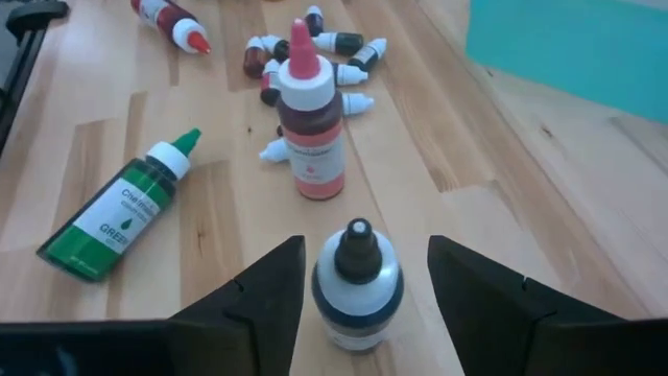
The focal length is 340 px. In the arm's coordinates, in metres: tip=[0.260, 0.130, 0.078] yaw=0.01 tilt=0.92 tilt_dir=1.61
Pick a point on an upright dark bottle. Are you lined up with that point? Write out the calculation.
Upright dark bottle: pixel (356, 281)
Where the gripper would land if lowered straight down: (366, 253)
Offset right in the image ~ -0.004 m
Offset up in the image ~ -0.007 m
Image right, in the arm's axes = (cos(yaw), sin(yaw)) = (cos(0.01), sin(0.01)) = (1.000, 0.010)
Image up, in the arm's axes = (-sin(yaw), cos(yaw)) = (-0.010, 1.000)
Move = offset right * image right + offset up * image up = -0.004 * (1.000, 0.010) + (-0.007) * (-0.010, 1.000) = (-0.004, -0.007) m
Target = tip + move = (0.260, 0.130) + (-0.004, -0.007) = (0.256, 0.123) m
Distance to move = sqrt((-0.004)**2 + (-0.007)**2) = 0.008 m
Lined up (within 0.02 m)? 0.008 < 0.02, so yes
